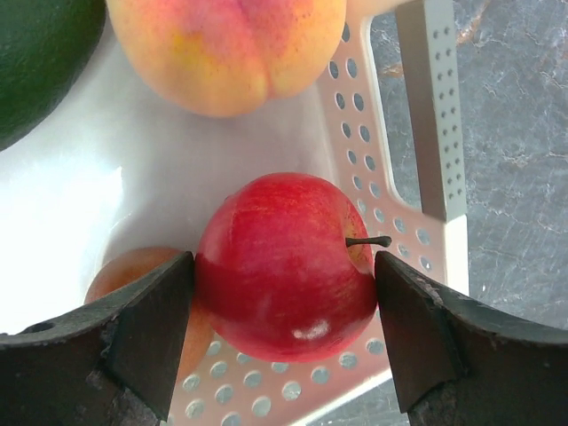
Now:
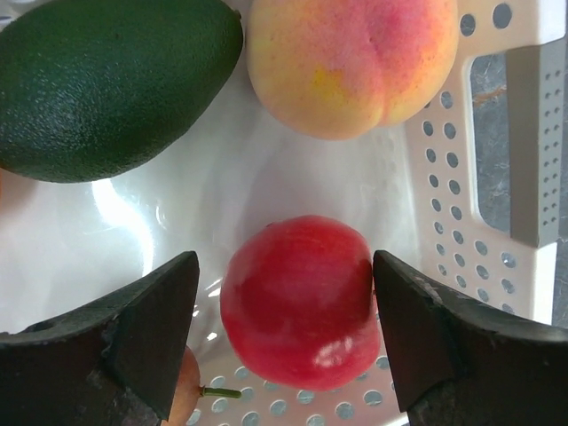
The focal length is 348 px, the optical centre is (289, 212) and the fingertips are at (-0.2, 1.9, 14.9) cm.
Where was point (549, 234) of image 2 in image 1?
[457, 208]
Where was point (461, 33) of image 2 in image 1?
out of view
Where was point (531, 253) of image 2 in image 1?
[441, 228]
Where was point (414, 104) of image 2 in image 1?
[300, 70]
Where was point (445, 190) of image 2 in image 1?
[362, 165]
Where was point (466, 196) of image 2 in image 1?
[381, 171]
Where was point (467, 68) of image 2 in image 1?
[365, 31]
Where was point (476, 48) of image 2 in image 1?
[369, 7]
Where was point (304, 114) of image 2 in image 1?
[177, 86]
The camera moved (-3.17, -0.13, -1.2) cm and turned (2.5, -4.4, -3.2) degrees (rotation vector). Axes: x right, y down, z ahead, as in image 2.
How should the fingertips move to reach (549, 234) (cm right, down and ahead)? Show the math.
Match in image 1: (457, 208)
Lens distortion: small
Without the rotation = (457, 208) rotated by (-2.5, 4.4, 3.2) degrees = (491, 234)
Shift in x = 491 − 549 = -58 px
Pixels from centre = 491 − 289 = 202 px
Depth = (focal length × move right − pixels from centre × move ahead) / shift = (348 × (-3.17) − 202 × (-1.2)) / (-58) = (-1103.16 − (-242.4)) / (-58) = -860.76 / (-58) = 14.8 cm
Right of the camera ≈ 11.3 cm
Down from the camera ≈ 1.0 cm
From the fingertips = (right, down, depth) − fingertips = (11.3, 1.0, 14.8) − (-0.2, 1.9, 14.9) = (11.5, -0.9, -0.1) cm
Between the fingers? no
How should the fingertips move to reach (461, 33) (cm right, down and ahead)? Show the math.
Match in image 1: out of view, so can't triangulate
Depth by eye ≈ 13.8 cm
Right of the camera = (x − centre x) × depth / focal length = (461 − 289) × 13.8 / 348 = 6.8 cm
Down from the camera = (y − centre y) × depth / focal length = (33 − 212) × 13.8 / 348 = -7.1 cm
From the fingertips = (right, down, depth) − fingertips = (6.8, -7.1, 13.8) − (-0.2, 1.9, 14.9) = (7.0, -9.0, -1.1) cm
Between the fingers? no
